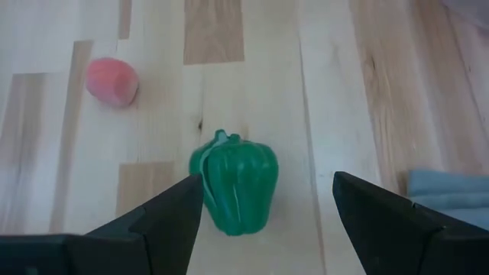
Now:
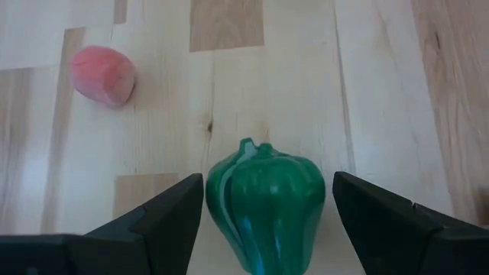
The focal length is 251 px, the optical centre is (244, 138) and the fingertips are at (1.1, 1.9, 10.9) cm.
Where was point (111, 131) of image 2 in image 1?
[117, 128]
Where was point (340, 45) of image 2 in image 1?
[303, 63]
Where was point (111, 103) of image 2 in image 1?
[119, 105]
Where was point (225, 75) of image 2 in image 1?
[212, 84]
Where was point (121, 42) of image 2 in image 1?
[125, 54]
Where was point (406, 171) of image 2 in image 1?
[350, 160]
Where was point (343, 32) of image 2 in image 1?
[306, 53]
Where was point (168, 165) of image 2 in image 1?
[165, 155]
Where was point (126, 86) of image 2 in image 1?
[131, 91]
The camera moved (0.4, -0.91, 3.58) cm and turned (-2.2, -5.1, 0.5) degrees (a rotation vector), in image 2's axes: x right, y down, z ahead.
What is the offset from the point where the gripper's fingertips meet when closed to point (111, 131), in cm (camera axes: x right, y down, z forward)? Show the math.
Match in image 1: (117, 128)
Lens distortion: small
With the camera's turn undone = (117, 128) rotated by (2.2, 5.1, -0.5) degrees = (144, 120)
Disparity in x = 144 - 111 = 33 px
Pixels from centre = 144 - 244 = -100 px
Depth = (focal length * move right - pixels from centre * move ahead) / disparity = (251 * 0.4 - (-100) * 3.58) / 33 = (100.4 - (-358)) / 33 = 458.4 / 33 = 13.9 cm
Right of the camera = (x - centre x) * depth / focal length = (111 - 244) * 13.9 / 251 = -7.4 cm
Down from the camera = (y - centre y) * depth / focal length = (131 - 138) * 13.9 / 251 = -0.4 cm
Offset = (right, down, depth) - fingertips = (-7.4, -0.4, 13.9) - (1.1, 1.9, 10.9) = (-8.5, -2.3, 3.0) cm
Between the fingers? no
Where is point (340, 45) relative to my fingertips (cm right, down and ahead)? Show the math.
Match in image 1: (303, 63)
Lens distortion: small
With the camera's turn undone = (303, 63) rotated by (2.2, 5.1, -0.5) degrees = (327, 50)
Disparity in x = 327 - 340 = -13 px
Pixels from centre = 327 - 244 = 83 px
Depth = (focal length * move right - pixels from centre * move ahead) / disparity = (251 * 0.4 - 83 * 3.58) / (-13) = (100.4 - 297.14) / (-13) = -196.74 / (-13) = 15.1 cm
Right of the camera = (x - centre x) * depth / focal length = (340 - 244) * 15.1 / 251 = 5.8 cm
Down from the camera = (y - centre y) * depth / focal length = (45 - 138) * 15.1 / 251 = -5.6 cm
Offset = (right, down, depth) - fingertips = (5.8, -5.6, 15.1) - (1.1, 1.9, 10.9) = (4.7, -7.5, 4.2) cm
Between the fingers? no
